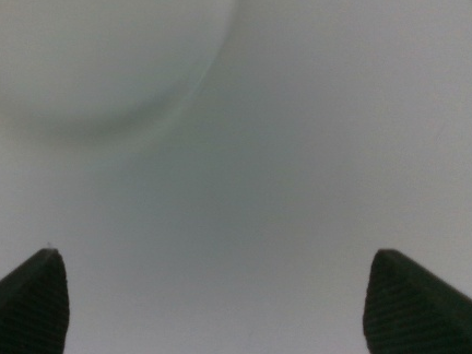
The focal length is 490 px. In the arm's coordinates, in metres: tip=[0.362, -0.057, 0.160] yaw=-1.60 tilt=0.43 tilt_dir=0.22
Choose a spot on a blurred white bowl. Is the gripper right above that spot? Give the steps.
Blurred white bowl: pixel (80, 48)
Where the gripper would land: (232, 235)
Offset right in the picture: about -0.088 m
Offset up in the picture: about 0.108 m
Picture right, in the arm's axes = (cos(yaw), sin(yaw)) = (cos(-1.60), sin(-1.60)) = (-0.029, -1.000)
Picture up, in the arm's axes = (-sin(yaw), cos(yaw)) = (1.000, -0.029)
Move = offset right * picture right + offset up * picture up = -0.088 * (-0.029, -1.000) + 0.108 * (1.000, -0.029) = (0.111, 0.085) m
New position = tip + move = (0.362, -0.057) + (0.111, 0.085) = (0.473, 0.028) m
Distance to move = sqrt(0.111^2 + 0.085^2) = 0.140 m
Lined up (within 0.02 m)? 0.140 >= 0.02, so no
